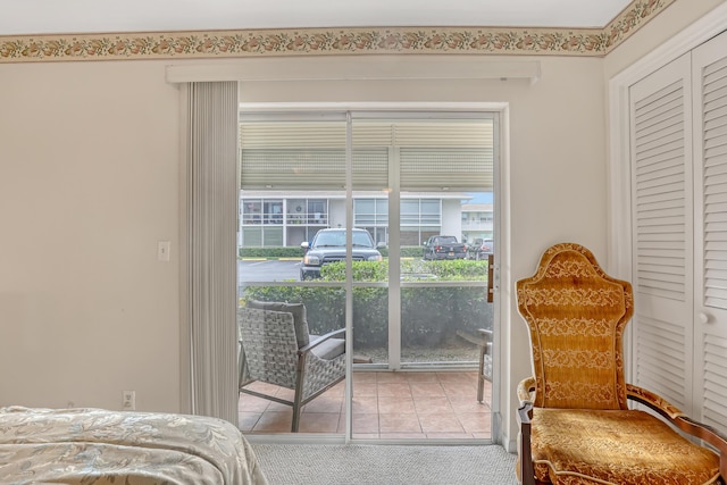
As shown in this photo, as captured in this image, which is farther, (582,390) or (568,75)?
(568,75)

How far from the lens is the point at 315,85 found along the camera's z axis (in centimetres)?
217

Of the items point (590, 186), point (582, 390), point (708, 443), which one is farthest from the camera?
point (590, 186)

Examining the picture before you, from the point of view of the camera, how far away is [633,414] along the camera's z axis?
167 centimetres

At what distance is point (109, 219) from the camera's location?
2162mm

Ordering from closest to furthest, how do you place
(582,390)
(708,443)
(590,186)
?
(708,443) < (582,390) < (590,186)

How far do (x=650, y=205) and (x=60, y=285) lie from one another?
3.52 metres

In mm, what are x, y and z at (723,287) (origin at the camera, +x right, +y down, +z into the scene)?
(1573, 199, 1501)

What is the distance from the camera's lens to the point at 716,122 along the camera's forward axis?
4.97ft

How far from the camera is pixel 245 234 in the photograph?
7.68 ft

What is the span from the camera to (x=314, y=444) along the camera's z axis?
88.9 inches

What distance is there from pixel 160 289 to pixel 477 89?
2.35 metres

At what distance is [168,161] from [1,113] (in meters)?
1.12

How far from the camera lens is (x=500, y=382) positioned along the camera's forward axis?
227 centimetres

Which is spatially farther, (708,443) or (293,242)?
(293,242)

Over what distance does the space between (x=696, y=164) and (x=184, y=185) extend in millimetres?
2738

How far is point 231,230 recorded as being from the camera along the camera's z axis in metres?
2.14

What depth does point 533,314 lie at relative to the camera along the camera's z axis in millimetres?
1862

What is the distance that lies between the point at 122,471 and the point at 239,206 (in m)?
1.54

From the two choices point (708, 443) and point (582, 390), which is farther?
point (582, 390)

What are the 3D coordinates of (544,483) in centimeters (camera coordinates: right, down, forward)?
(73, 97, 139)

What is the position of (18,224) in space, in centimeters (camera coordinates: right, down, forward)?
(-218, -12, 217)

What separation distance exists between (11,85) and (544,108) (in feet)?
11.0
